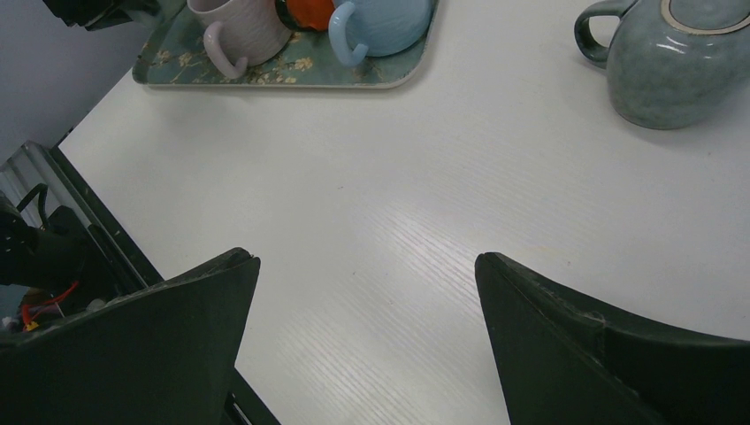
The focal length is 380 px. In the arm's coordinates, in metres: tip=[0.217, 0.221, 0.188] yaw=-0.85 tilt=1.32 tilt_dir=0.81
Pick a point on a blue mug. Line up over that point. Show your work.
Blue mug: pixel (378, 27)
Spot straight below the gripper: (441, 323)
Gap right in the image ≈ -0.033 m
Gap up in the image ≈ 0.286 m
Image right, in the arm's axes = (cos(yaw), sin(yaw)) = (cos(-0.85), sin(-0.85)) = (0.660, -0.751)
Image up, in the arm's axes = (-sin(yaw), cos(yaw)) = (0.751, 0.660)
Move = gap right × image right + gap up × image up = -0.033 × (0.660, -0.751) + 0.286 × (0.751, 0.660) = (0.193, 0.214) m
Target = tip + move = (0.217, 0.221) + (0.193, 0.214) = (0.410, 0.435) m
Distance to move = √(0.193² + 0.214²) = 0.288 m
Lined up before the move (within 0.02 m)? 0.288 ≥ 0.02, so no
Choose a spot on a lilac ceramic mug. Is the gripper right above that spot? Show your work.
Lilac ceramic mug: pixel (246, 35)
Spot straight below the gripper: (441, 323)
Gap right in the image ≈ -0.195 m
Gap up in the image ≈ 0.327 m
Image right, in the arm's axes = (cos(yaw), sin(yaw)) = (cos(-0.85), sin(-0.85)) = (0.660, -0.751)
Image up, in the arm's axes = (-sin(yaw), cos(yaw)) = (0.751, 0.660)
Move = gap right × image right + gap up × image up = -0.195 × (0.660, -0.751) + 0.327 × (0.751, 0.660) = (0.117, 0.362) m
Target = tip + move = (0.217, 0.221) + (0.117, 0.362) = (0.334, 0.583) m
Distance to move = √(0.117² + 0.362²) = 0.380 m
Lined up (within 0.02 m)? 0.380 ≥ 0.02, so no
